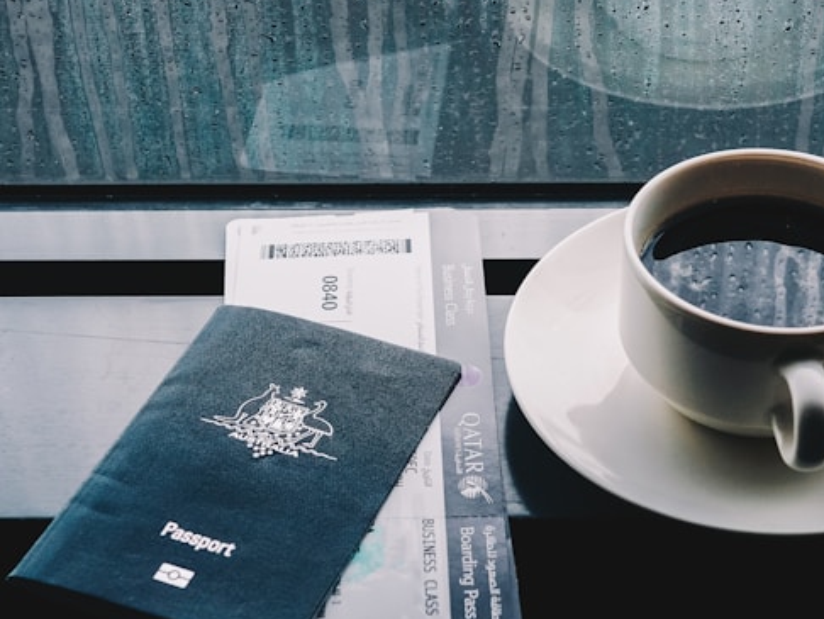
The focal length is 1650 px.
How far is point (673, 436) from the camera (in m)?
0.483
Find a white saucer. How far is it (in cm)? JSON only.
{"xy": [743, 470], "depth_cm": 47.1}
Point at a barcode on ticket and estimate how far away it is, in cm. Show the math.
Position in the image: (336, 248)
Edges: (261, 251), (412, 246)
Apparent size = √((412 - 261)² + (251 - 246)²) = 151 px
True size ≈ 5.2 cm
Distance from the camera = focal length × true size / apparent size = 1650 × 5.2 / 151 = 56.8 cm
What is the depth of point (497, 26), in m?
0.609
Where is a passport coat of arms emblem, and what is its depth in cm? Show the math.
Position in the image: (278, 423)
Edges: (202, 419), (333, 428)
Apparent size = √((333 - 202)² + (428 - 419)²) = 131 px
True size ≈ 4.0 cm
Distance from the camera = focal length × true size / apparent size = 1650 × 4.0 / 131 = 50.4 cm
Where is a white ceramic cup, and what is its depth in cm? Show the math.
Position in the image: (765, 353)
Edges: (734, 150), (796, 468)
Apparent size = √((796 - 734)² + (468 - 150)²) = 324 px
True size ≈ 9.1 cm
Distance from the camera = focal length × true size / apparent size = 1650 × 9.1 / 324 = 46.3 cm
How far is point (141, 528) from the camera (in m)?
0.475
